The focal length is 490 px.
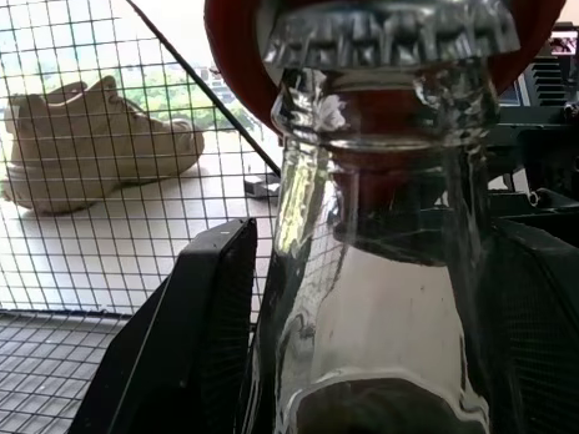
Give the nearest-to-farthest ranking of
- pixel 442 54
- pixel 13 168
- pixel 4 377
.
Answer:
1. pixel 442 54
2. pixel 4 377
3. pixel 13 168

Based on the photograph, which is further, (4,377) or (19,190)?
(19,190)

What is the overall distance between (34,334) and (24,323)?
0.017 m

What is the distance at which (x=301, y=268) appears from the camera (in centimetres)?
7.6

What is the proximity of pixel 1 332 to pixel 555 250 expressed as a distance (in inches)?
12.32

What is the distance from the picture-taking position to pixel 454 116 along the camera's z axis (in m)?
0.070

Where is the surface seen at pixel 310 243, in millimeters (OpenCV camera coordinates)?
(3, 4, 76)

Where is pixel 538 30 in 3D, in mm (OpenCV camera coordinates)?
(37, -28, 69)

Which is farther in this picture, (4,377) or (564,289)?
(4,377)

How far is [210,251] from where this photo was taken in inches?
3.26

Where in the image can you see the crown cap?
(393,28)

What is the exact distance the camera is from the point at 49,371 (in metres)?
0.261

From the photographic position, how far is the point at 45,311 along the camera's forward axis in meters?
0.317

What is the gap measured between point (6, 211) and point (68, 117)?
0.113 meters

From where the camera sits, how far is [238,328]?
8.1 centimetres

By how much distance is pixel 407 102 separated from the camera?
0.068 meters

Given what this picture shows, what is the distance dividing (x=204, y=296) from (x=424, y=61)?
45 millimetres

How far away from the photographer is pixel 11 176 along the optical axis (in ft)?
1.691
